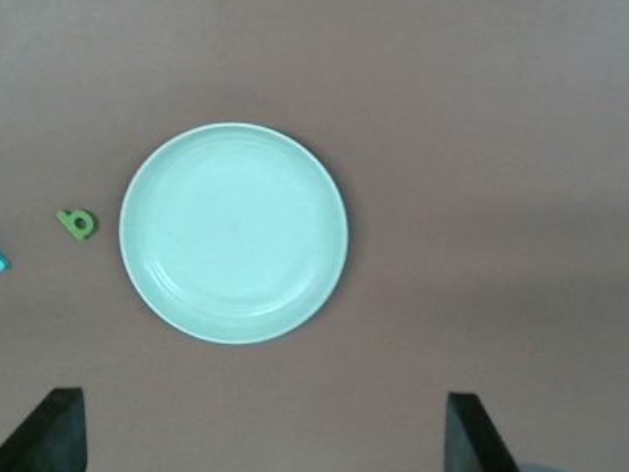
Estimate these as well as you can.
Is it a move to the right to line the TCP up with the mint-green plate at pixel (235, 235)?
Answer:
no
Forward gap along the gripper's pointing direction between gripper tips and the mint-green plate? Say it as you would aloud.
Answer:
three hundred ninety-three millimetres
